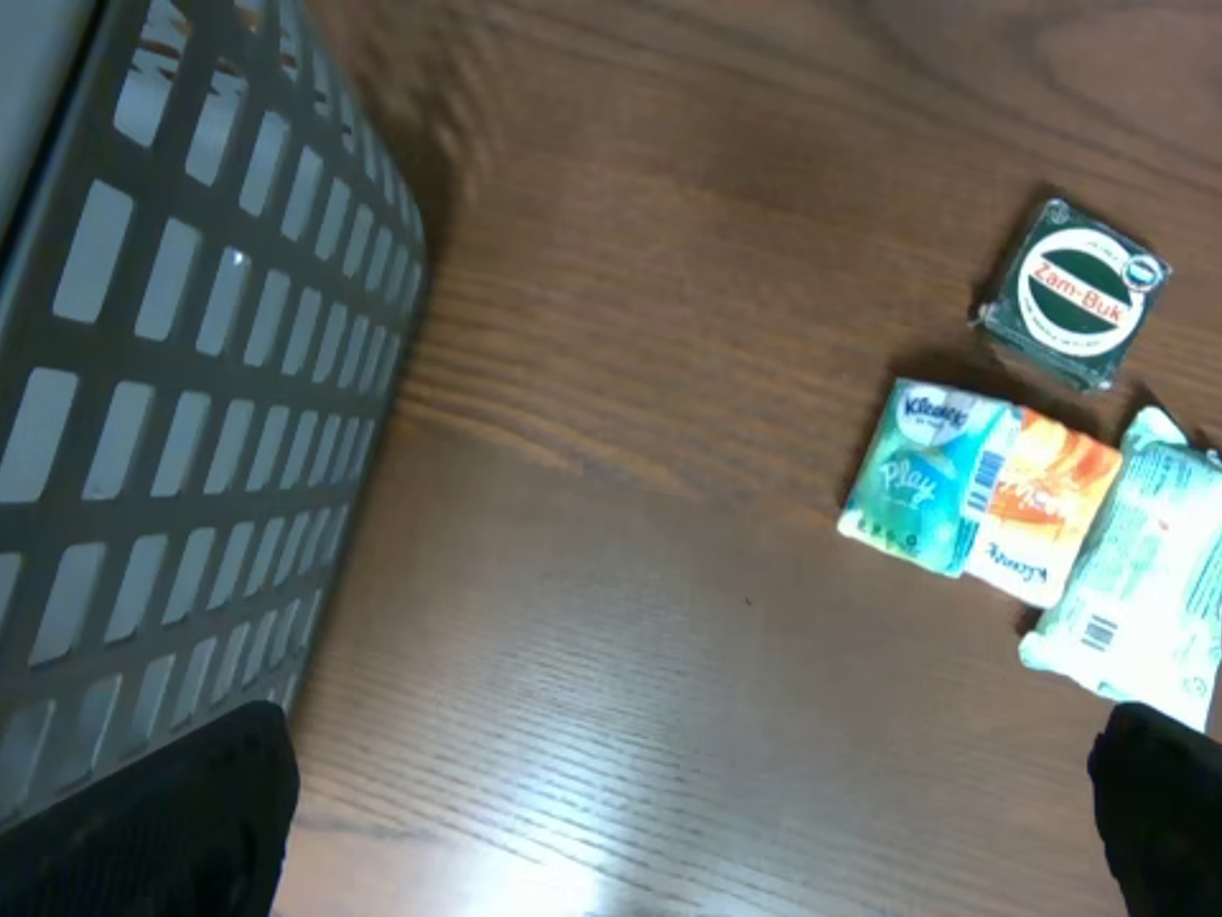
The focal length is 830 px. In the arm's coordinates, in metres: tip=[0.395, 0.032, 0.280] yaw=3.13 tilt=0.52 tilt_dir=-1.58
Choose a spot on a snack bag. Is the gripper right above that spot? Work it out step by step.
Snack bag: at (1062, 467)
Going straight down, the gripper lands at: (683, 573)
Gap right in the image ≈ 0.161 m
Gap up in the image ≈ 0.049 m
Image right, in the arm's axes = (cos(yaw), sin(yaw)) = (cos(3.13), sin(3.13)) = (-1.000, 0.012)
Image up, in the arm's axes = (-sin(yaw), cos(yaw)) = (-0.012, -1.000)
Move = gap right × image right + gap up × image up = 0.161 × (-1.000, 0.012) + 0.049 × (-0.012, -1.000) = (-0.162, -0.047) m
Target = tip + move = (0.395, 0.032) + (-0.162, -0.047) = (0.233, -0.015) m
Distance to move = √((-0.162)² + (-0.047)²) = 0.169 m
Lined up (within 0.02 m)? 0.169 ≥ 0.02, so no
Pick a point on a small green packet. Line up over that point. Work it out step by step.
Small green packet: at (1083, 278)
Going straight down, the gripper lands at: (683, 573)
Gap right in the image ≈ 0.172 m
Gap up in the image ≈ 0.131 m
Image right, in the arm's axes = (cos(yaw), sin(yaw)) = (cos(3.13), sin(3.13)) = (-1.000, 0.012)
Image up, in the arm's axes = (-sin(yaw), cos(yaw)) = (-0.012, -1.000)
Move = gap right × image right + gap up × image up = 0.172 × (-1.000, 0.012) + 0.131 × (-0.012, -1.000) = (-0.174, -0.129) m
Target = tip + move = (0.395, 0.032) + (-0.174, -0.129) = (0.221, -0.097) m
Distance to move = √((-0.174)² + (-0.129)²) = 0.217 m
Lined up before moving (within 0.02 m)? 0.217 ≥ 0.02, so no
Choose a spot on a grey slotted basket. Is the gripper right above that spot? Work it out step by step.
Grey slotted basket: at (174, 385)
Going straight down, the gripper lands at: (683, 573)
Gap right in the image ≈ -0.123 m
Gap up in the image ≈ 0.058 m
Image right, in the arm's axes = (cos(yaw), sin(yaw)) = (cos(3.13), sin(3.13)) = (-1.000, 0.012)
Image up, in the arm's axes = (-sin(yaw), cos(yaw)) = (-0.012, -1.000)
Move = gap right × image right + gap up × image up = -0.123 × (-1.000, 0.012) + 0.058 × (-0.012, -1.000) = (0.122, -0.059) m
Target = tip + move = (0.395, 0.032) + (0.122, -0.059) = (0.517, -0.027) m
Distance to move = √(0.122² + (-0.059)²) = 0.136 m
Lined up (within 0.02 m)? 0.136 ≥ 0.02, so no
